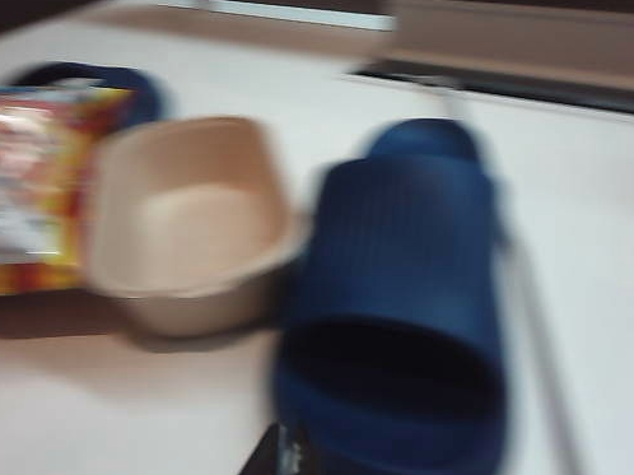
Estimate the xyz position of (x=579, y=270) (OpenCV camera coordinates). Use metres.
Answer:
(0.145, 0.018, 0.317)

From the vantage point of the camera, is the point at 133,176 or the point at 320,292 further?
the point at 133,176

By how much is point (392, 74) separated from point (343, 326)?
382 mm

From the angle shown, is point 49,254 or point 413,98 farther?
point 413,98

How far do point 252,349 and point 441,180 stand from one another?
126 mm

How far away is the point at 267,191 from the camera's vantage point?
0.384 meters

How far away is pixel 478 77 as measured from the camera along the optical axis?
561mm

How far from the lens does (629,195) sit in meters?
0.371

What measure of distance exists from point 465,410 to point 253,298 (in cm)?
11.2

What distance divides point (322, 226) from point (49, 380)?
0.507 feet

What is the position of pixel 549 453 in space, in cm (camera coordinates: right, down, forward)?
(9.3, 8.6, 23.2)

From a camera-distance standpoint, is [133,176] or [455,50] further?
[455,50]

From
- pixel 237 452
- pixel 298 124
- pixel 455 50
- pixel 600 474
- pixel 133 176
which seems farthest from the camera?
pixel 455 50

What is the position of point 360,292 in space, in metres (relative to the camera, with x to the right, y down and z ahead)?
(0.018, 0.023, 0.240)

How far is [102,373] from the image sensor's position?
11.52 inches

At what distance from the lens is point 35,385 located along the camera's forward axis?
292mm

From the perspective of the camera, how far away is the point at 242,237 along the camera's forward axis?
37.0 centimetres

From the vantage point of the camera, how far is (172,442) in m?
0.257

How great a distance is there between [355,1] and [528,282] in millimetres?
481

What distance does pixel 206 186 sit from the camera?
419 millimetres

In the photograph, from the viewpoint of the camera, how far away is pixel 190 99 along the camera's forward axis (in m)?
0.571

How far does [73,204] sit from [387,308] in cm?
18.9

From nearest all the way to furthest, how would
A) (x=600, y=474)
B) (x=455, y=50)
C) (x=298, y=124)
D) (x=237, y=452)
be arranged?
(x=600, y=474)
(x=237, y=452)
(x=298, y=124)
(x=455, y=50)
